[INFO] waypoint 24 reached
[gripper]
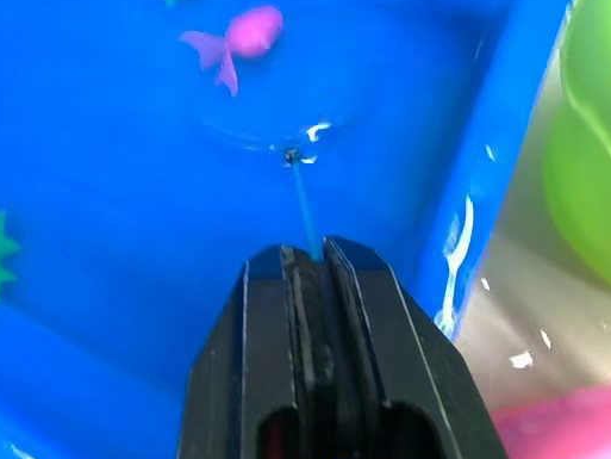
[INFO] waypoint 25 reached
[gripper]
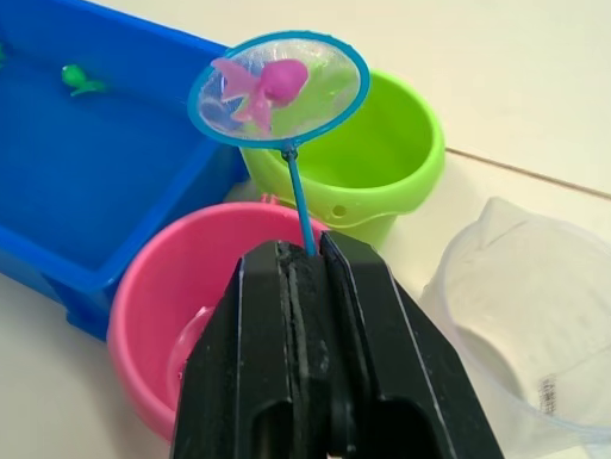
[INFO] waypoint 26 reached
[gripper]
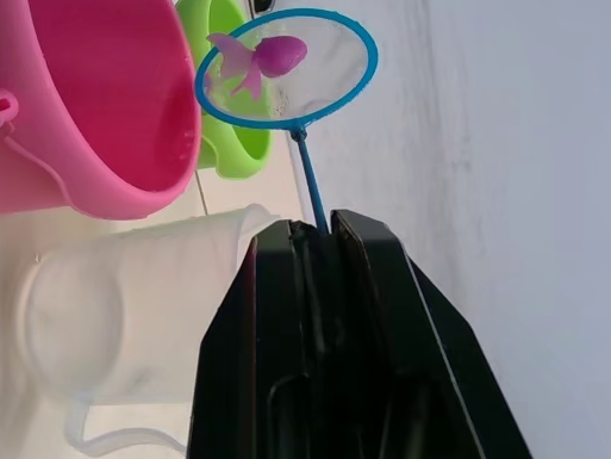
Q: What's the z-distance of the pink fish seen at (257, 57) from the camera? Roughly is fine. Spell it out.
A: Nineteen centimetres.
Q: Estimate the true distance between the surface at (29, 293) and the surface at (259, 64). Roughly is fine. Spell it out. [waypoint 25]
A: Nineteen centimetres.
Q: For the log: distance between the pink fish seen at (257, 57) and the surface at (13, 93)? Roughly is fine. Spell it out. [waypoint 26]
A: Ten centimetres.
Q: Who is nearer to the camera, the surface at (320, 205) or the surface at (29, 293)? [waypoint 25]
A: The surface at (320, 205).
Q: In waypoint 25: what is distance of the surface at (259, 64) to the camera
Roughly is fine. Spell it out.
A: Twenty centimetres.
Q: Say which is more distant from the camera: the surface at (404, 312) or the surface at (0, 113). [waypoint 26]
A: The surface at (0, 113).
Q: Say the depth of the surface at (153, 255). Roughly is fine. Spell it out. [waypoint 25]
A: Twenty centimetres.
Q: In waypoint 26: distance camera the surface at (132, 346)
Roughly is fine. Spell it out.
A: Eighteen centimetres.
